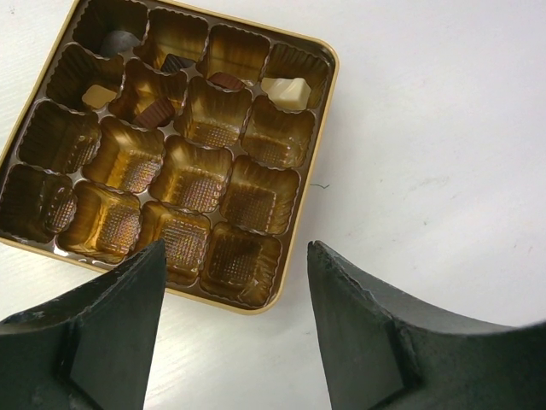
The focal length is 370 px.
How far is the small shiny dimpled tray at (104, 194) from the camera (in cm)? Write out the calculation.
Real size ≈ 17.8 cm
Opposite edges: (27, 105), (307, 184)
Size in the image = √((307 − 27)² + (184 − 105)²) = 291 px
Distance from the camera = focal length × real size / size in the image = 370 × 17.8 / 291 = 22.6 cm
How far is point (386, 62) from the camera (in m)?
0.30
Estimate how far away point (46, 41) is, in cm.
29.7
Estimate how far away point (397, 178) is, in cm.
28.0
